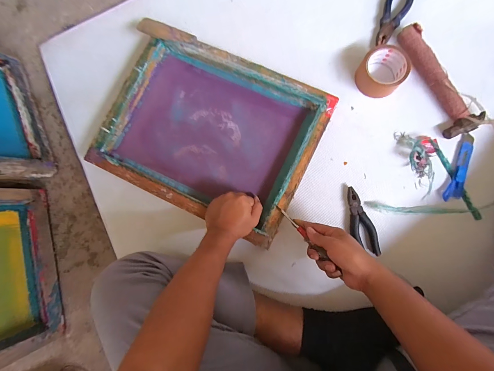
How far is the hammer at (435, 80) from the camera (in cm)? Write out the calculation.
Opposite edges: (415, 22), (468, 132)
True span across the view ~ 26.6 cm
Apparent span = sqrt((468 - 415)**2 + (132 - 22)**2) = 122 px
Focal length ~ 250 px
Distance = focal length * true span / apparent span = 250 * 26.6 / 122 = 54.5 cm
